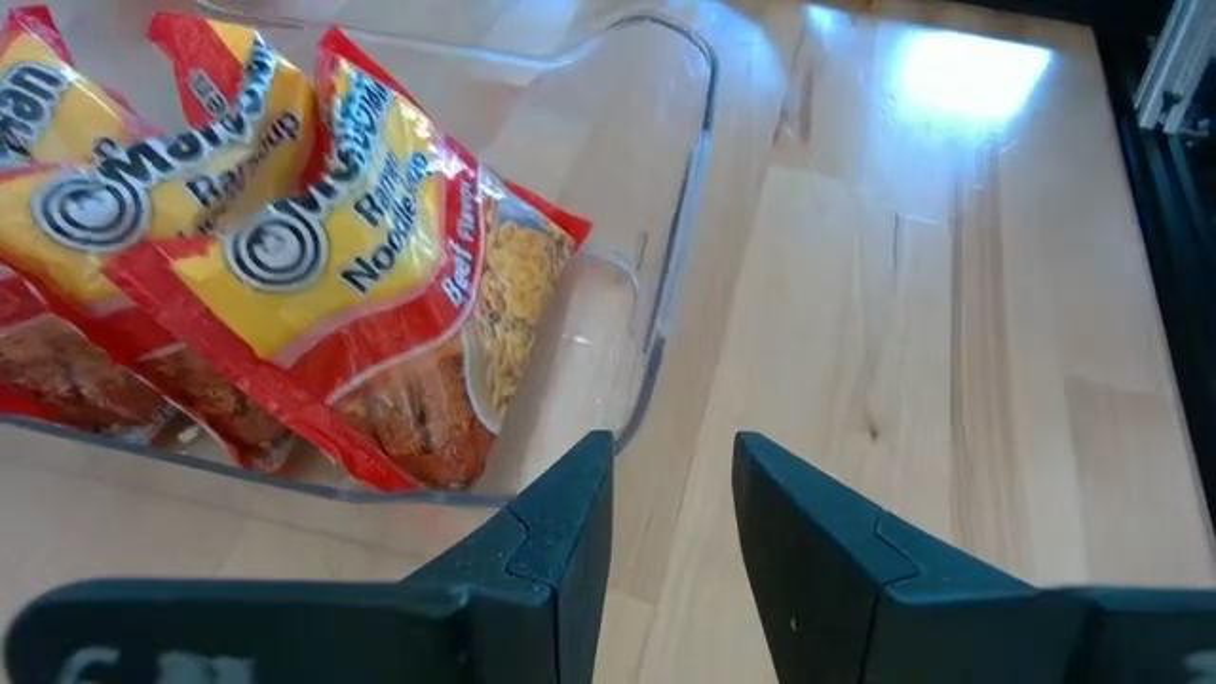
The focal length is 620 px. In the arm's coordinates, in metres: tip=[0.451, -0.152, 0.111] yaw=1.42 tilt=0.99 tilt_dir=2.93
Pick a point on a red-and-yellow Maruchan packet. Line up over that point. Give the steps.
Red-and-yellow Maruchan packet: at (365, 301)
Going straight down, the gripper lands at: (613, 612)
Gap right in the picture: about -0.079 m
Gap up in the picture: about 0.067 m
Picture right, in the arm's axes = (cos(yaw), sin(yaw)) = (cos(1.42), sin(1.42)) = (0.150, 0.989)
Picture up, in the arm's axes = (-sin(yaw), cos(yaw)) = (-0.989, 0.150)
Move = gap right * picture right + gap up * picture up = -0.079 * (0.150, 0.989) + 0.067 * (-0.989, 0.150) = (-0.078, -0.068) m
New position = tip + move = (0.451, -0.152) + (-0.078, -0.068) = (0.373, -0.220) m
Length of the move = sqrt((-0.078)^2 + (-0.068)^2) = 0.103 m
Lined up before the move (within 0.02 m)? 0.103 >= 0.02, so no
